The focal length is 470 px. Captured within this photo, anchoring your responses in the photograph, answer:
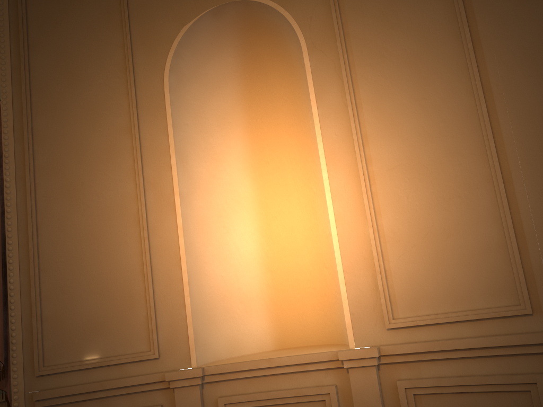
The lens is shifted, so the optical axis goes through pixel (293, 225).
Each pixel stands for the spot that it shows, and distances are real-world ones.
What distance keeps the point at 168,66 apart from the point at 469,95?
1871mm

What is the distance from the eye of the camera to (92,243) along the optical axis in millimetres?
2871

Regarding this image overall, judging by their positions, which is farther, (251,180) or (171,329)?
(251,180)

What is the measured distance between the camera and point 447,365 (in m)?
2.33

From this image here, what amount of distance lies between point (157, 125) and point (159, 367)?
1490 millimetres

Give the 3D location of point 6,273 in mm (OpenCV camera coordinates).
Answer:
(-1709, 289, 2804)

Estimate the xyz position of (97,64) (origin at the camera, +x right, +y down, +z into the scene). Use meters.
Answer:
(-1.28, -1.05, 3.08)

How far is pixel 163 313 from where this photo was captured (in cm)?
280

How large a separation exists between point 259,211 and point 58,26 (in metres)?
1.80

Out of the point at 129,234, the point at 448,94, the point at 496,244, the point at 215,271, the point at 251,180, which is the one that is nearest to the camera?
the point at 496,244

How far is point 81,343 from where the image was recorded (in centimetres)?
276

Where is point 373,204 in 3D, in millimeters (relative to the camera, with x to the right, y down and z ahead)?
(441, -115, 2581)

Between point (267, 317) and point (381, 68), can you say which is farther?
point (267, 317)

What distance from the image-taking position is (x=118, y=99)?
3037 mm

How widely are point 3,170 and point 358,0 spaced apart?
2.36 meters

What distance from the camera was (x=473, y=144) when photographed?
2.34 m

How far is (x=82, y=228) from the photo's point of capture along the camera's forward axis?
2.88 meters

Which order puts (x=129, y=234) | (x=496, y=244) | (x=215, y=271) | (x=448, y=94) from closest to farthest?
(x=496, y=244), (x=448, y=94), (x=129, y=234), (x=215, y=271)

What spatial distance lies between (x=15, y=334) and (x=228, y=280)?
4.17 feet

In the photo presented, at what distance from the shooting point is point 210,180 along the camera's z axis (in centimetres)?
321

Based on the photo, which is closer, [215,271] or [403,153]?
[403,153]

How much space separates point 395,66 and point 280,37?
96cm

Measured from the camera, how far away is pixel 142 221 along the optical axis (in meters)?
2.88
